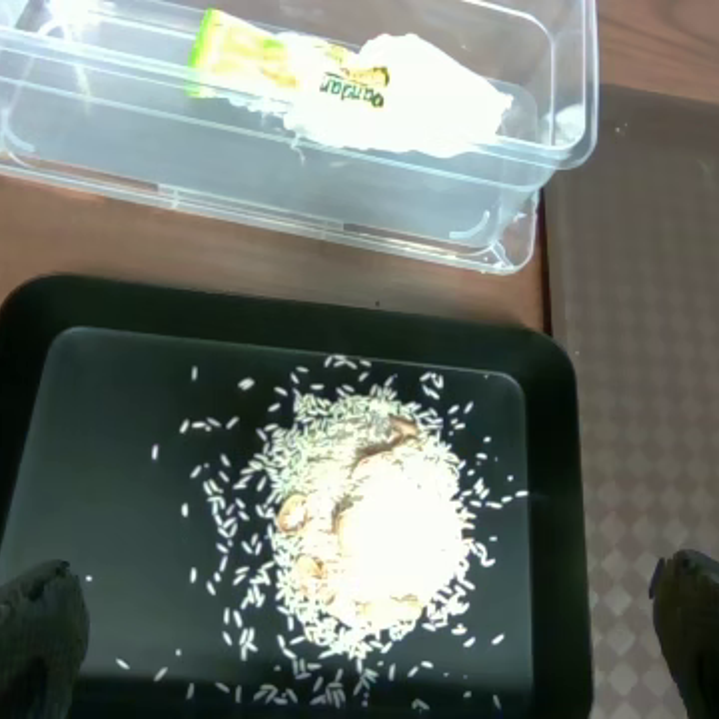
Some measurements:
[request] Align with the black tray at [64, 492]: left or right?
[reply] left
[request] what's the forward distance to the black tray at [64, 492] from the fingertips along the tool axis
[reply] 17.1 cm
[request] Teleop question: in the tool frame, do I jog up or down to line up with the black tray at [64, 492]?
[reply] down
